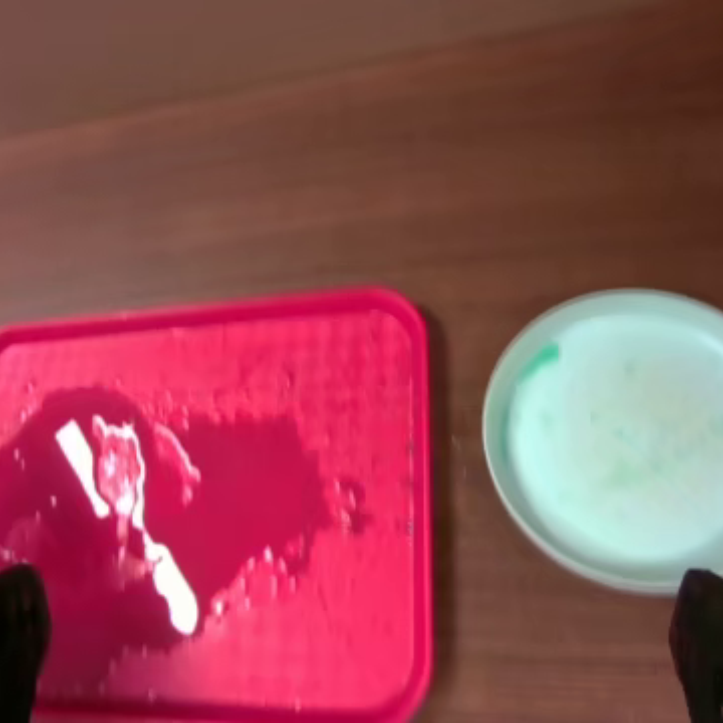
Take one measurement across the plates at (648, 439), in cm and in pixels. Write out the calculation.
Physical size ≈ 18.8 cm
Endpoints: (648, 290), (648, 593)
Size in the image = 593 − 290 = 303 px
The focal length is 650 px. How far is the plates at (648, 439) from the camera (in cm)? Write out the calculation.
Distance = focal length × physical size / size in the image = 650 × 18.8 / 303 = 40.3 cm
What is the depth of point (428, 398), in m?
0.448
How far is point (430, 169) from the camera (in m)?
0.546
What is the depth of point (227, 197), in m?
0.587
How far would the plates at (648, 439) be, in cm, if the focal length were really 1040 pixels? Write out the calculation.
Distance = focal length × physical size / size in the image = 1040 × 18.8 / 303 = 64.5 cm
